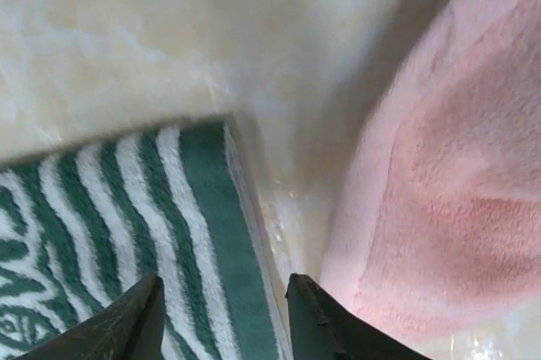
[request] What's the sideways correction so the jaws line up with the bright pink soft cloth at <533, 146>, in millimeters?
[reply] I'd say 80 mm right.
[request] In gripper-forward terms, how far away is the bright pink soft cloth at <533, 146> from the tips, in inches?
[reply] About 0.5 in.
